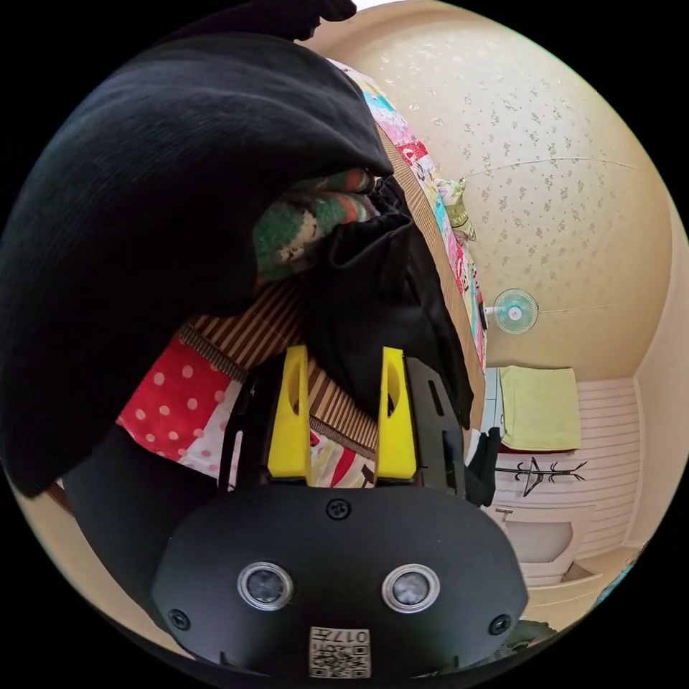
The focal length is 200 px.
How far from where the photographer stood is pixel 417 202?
58.1 cm

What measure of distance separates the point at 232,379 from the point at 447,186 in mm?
1549

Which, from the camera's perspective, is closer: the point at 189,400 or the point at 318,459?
the point at 189,400

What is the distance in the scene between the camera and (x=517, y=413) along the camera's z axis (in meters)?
1.842

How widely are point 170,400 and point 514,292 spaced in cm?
204.6

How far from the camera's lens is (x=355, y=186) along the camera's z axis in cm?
18.6

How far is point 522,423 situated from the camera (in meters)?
1.741

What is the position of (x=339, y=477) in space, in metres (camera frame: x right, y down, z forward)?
(-0.010, 0.169, 0.245)

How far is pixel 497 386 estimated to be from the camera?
2.151m

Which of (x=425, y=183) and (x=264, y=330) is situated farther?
(x=425, y=183)

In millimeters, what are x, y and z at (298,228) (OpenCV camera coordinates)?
(-29, -72, 104)

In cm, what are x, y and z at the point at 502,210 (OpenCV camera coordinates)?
(118.9, -108.2, 104.2)

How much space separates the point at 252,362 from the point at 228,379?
0.087 feet

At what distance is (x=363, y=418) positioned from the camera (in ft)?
0.916

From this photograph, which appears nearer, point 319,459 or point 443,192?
point 319,459

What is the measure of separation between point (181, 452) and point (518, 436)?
9.020ft

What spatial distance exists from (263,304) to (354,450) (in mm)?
215

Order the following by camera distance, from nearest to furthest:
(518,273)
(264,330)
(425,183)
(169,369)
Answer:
1. (169,369)
2. (264,330)
3. (425,183)
4. (518,273)

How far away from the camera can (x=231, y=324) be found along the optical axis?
0.158 m

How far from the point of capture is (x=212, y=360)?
0.143 m

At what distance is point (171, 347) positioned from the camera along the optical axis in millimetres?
119

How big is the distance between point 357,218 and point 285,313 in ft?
0.374

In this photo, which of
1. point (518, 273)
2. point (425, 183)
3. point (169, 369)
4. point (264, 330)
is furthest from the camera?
point (518, 273)
